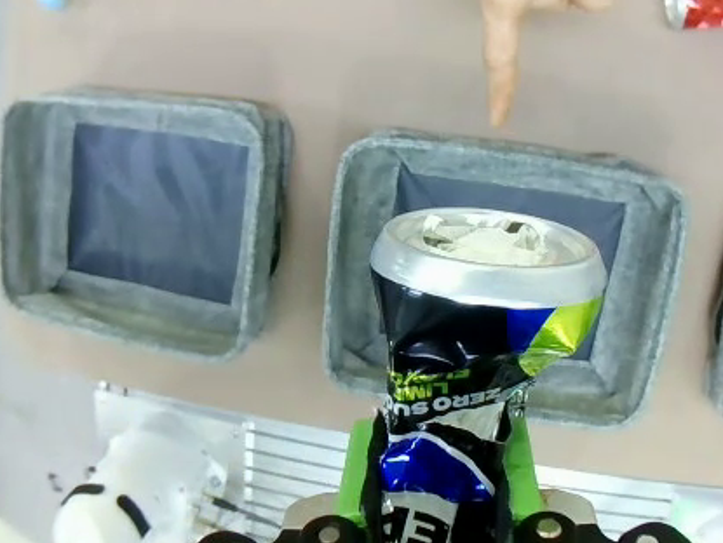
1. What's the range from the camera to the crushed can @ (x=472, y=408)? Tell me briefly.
12.0 cm or so.
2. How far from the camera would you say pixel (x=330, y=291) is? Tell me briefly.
About 52.2 cm from the camera.
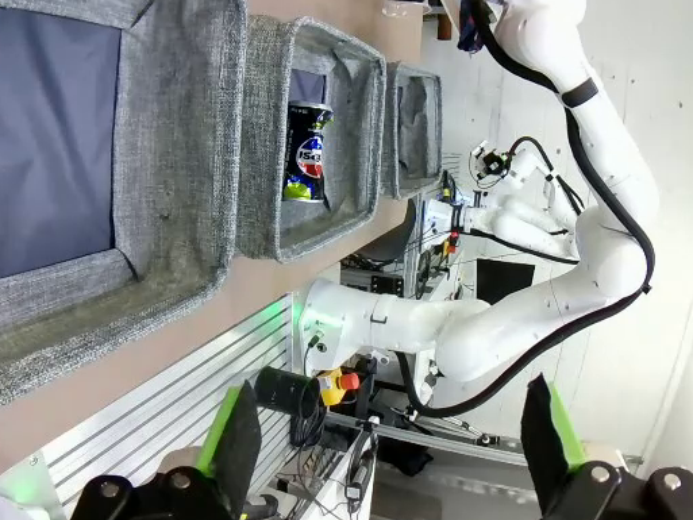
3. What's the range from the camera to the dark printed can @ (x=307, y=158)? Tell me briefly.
51.9 cm or so.
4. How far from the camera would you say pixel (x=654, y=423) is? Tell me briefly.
About 332.9 cm from the camera.
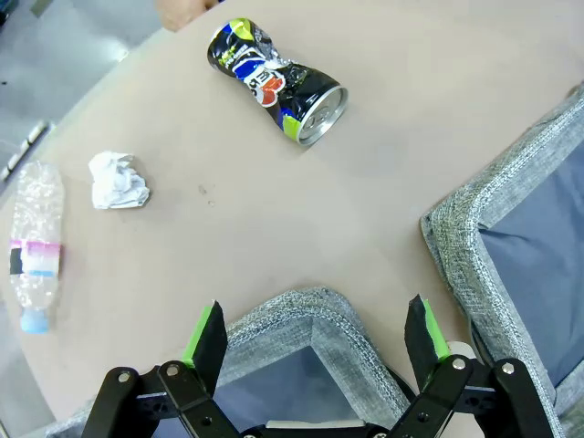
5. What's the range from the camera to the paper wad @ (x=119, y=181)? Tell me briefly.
24.1 cm or so.
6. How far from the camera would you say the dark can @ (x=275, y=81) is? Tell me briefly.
About 21.3 cm from the camera.
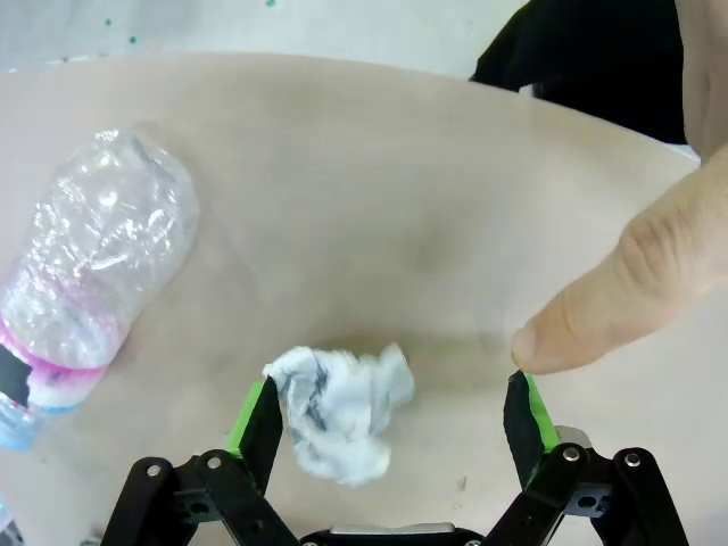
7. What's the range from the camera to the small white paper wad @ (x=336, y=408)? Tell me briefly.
13.9 cm or so.
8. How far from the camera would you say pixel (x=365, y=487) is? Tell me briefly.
About 17.5 cm from the camera.
